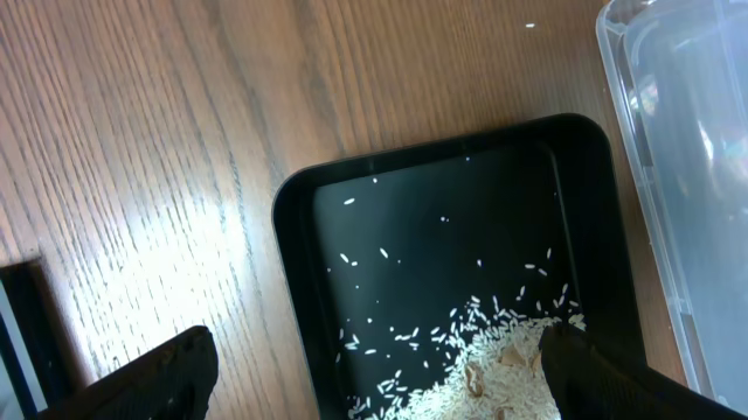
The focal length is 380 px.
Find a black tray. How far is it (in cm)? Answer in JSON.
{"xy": [518, 181], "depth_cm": 24.5}
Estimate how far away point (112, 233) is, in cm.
22.9
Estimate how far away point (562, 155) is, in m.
0.240
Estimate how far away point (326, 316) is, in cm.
23.9
